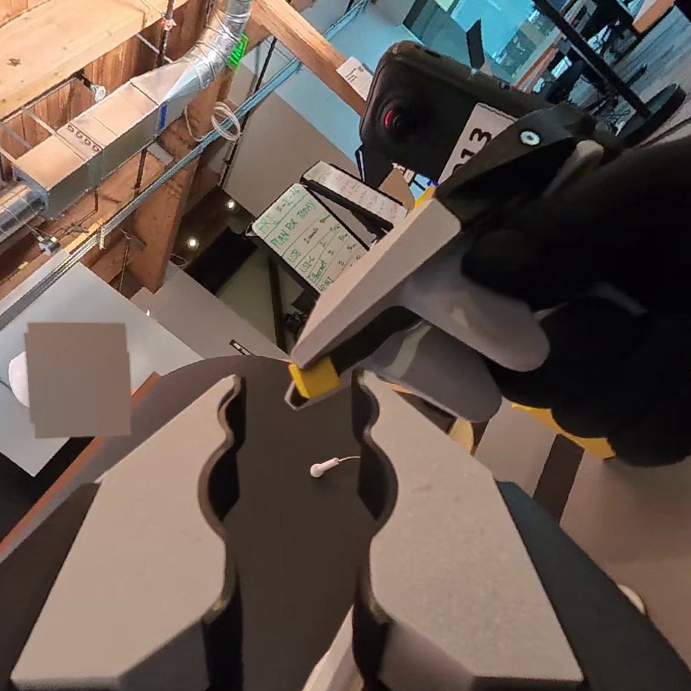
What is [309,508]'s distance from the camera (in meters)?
0.36

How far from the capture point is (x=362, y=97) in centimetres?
458.5

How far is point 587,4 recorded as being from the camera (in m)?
4.40

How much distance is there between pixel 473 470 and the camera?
96mm

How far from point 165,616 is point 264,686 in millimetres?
272

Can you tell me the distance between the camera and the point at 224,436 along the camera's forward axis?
0.10 meters

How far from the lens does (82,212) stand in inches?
173.50

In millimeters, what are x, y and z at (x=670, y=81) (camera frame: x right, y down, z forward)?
(2051, -1620, 3890)

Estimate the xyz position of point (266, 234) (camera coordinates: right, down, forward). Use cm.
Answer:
(-21.5, -26.0, 135.2)

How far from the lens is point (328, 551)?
0.33m

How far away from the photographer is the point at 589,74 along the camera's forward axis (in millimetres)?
4622

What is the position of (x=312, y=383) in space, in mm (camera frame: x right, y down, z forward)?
(-11, 13, 153)

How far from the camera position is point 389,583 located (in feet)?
0.23
